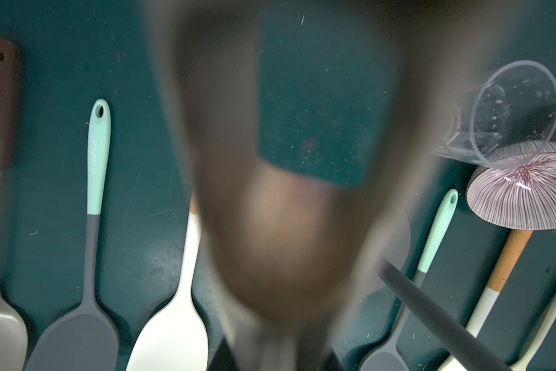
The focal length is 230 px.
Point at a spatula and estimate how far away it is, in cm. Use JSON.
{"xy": [70, 368], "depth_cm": 28.1}
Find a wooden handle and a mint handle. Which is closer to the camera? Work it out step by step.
Wooden handle: pixel (519, 236), depth ~ 30.7 cm
Mint handle: pixel (100, 116), depth ~ 24.0 cm
Depths: 24.0 < 30.7
Closer: mint handle
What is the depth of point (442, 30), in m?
0.259
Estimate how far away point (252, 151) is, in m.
0.260
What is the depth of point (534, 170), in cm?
26.0
